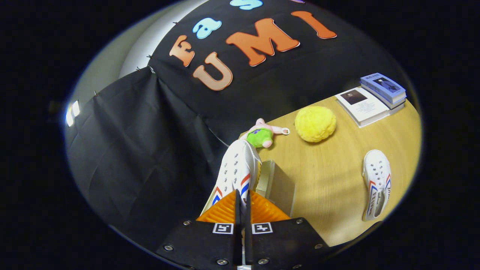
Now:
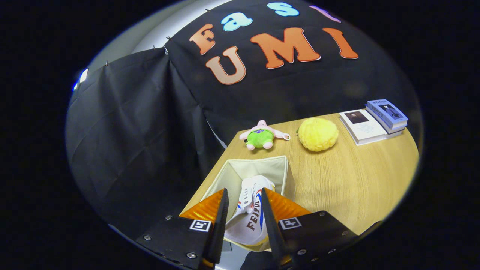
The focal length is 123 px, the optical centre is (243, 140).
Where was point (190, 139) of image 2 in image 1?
[198, 149]
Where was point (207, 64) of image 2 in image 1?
[194, 75]
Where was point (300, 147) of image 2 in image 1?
[300, 140]
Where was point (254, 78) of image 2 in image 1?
[242, 78]
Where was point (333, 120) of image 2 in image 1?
[329, 105]
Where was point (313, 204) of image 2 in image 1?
[319, 199]
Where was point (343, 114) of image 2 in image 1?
[339, 96]
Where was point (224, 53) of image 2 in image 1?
[206, 61]
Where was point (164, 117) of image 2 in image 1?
[168, 133]
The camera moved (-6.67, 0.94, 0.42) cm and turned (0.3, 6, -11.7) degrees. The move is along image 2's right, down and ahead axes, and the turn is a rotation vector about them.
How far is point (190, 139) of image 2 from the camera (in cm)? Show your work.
In image 1: (198, 149)
Lens distortion: small
Without the rotation = (198, 149) rotated by (-0.3, -6, 11.7) degrees = (182, 139)
Shift in x = 182 - 190 = -8 px, too small to triangulate
Estimated depth ≈ 97.1 cm
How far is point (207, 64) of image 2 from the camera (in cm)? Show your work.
In image 1: (194, 75)
Lens distortion: too large to triangulate
Estimated depth ≈ 76.5 cm
